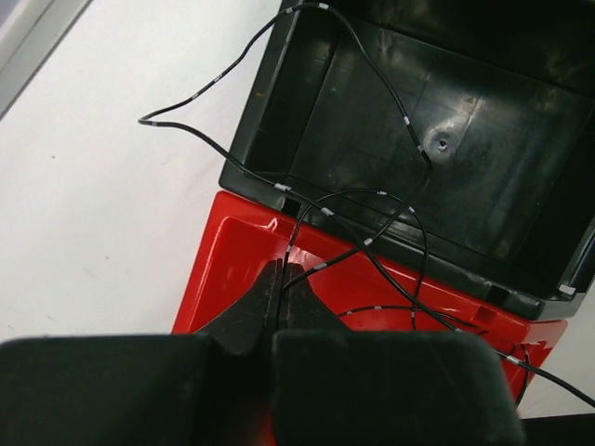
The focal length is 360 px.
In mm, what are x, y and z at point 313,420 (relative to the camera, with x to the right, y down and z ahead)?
(1, 15, 29)

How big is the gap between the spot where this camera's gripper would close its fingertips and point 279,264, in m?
0.012

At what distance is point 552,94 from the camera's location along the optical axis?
0.604 feet

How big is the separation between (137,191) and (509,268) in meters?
0.232

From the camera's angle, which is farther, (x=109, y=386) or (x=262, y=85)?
(x=262, y=85)

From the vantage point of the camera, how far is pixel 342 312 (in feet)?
0.714

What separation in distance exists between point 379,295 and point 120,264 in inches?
7.18

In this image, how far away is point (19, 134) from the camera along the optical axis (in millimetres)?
261

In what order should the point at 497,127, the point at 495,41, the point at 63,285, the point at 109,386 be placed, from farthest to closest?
the point at 63,285, the point at 497,127, the point at 495,41, the point at 109,386

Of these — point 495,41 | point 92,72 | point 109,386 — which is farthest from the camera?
point 92,72

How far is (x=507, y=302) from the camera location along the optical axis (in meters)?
0.146

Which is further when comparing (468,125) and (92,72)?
(92,72)

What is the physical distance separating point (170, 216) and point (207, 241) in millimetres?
102

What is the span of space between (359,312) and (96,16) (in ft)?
0.836

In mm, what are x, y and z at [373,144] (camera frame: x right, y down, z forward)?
(42, -48, 208)

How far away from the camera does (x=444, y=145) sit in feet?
0.658

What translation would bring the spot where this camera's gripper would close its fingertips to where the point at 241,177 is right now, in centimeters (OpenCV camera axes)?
(-1.9, -3.7, 0.5)

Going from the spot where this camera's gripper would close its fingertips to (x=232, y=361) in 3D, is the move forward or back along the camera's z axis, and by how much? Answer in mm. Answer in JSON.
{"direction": "back", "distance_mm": 108}

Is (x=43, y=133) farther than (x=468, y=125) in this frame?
Yes

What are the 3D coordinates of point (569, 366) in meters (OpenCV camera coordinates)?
(0.156, 0.080, 0.208)

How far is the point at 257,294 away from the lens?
10.5cm

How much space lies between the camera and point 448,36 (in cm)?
18.3

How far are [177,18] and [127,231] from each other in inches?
5.68

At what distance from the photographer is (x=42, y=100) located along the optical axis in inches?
9.97

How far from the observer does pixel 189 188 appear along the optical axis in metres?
0.241

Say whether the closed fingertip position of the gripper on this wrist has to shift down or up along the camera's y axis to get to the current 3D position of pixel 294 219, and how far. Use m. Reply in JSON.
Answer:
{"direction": "up", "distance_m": 0.020}

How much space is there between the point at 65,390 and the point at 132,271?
250 millimetres
